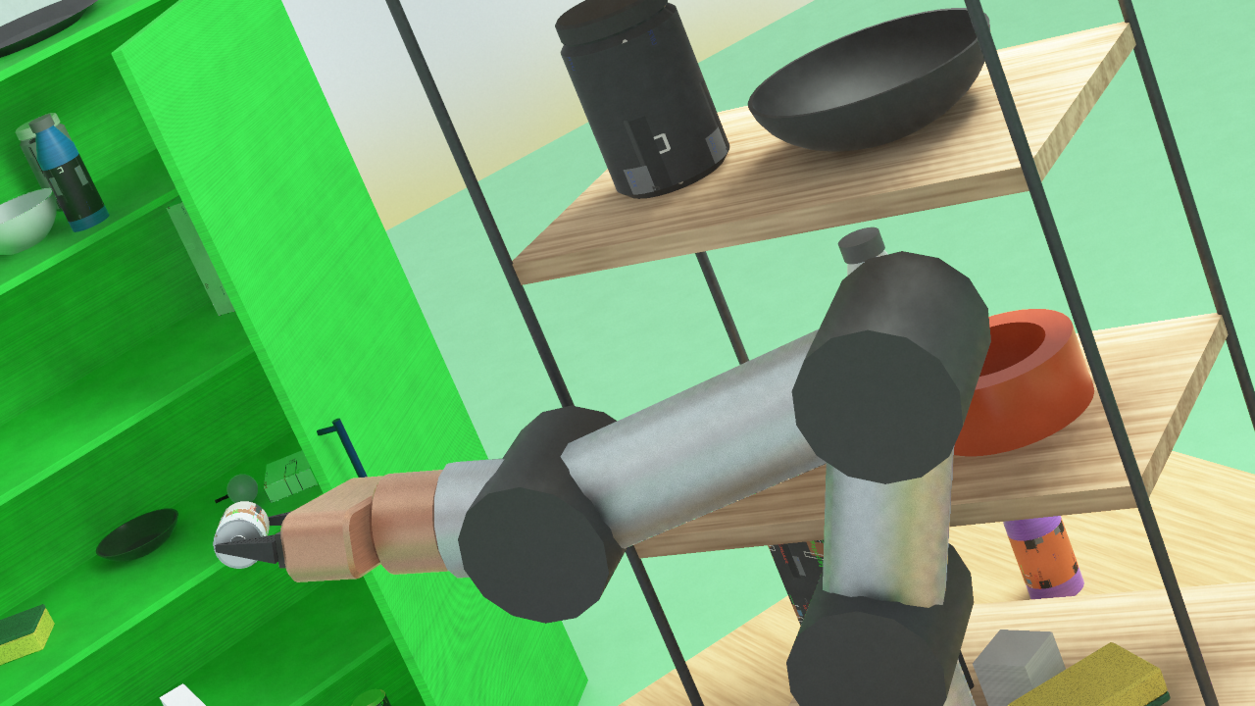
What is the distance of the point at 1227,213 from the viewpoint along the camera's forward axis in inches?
161.86

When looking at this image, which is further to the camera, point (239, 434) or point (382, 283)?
point (239, 434)

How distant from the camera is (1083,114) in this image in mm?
1406

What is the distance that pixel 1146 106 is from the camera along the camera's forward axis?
4768 millimetres

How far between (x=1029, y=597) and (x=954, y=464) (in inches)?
12.54

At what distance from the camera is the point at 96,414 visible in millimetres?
3068

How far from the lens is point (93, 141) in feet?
10.613

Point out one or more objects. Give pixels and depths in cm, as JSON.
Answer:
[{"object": "battery", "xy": [240, 529], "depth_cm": 150.7}, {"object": "jar", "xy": [642, 94], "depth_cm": 150.5}]

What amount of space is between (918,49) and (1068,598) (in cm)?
46.0

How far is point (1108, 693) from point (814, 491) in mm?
240

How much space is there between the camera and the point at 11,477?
2.961 m

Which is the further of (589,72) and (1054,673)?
(1054,673)

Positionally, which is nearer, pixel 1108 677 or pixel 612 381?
pixel 1108 677

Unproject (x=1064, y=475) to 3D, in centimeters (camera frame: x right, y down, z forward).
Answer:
(27.3, 7.6, 144.4)

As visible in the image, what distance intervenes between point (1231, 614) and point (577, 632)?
203.6 cm

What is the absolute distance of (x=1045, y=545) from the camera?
5.750 ft

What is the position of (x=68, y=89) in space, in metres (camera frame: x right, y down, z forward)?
(-0.775, -0.365, 3.208)

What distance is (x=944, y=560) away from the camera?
1.384 metres
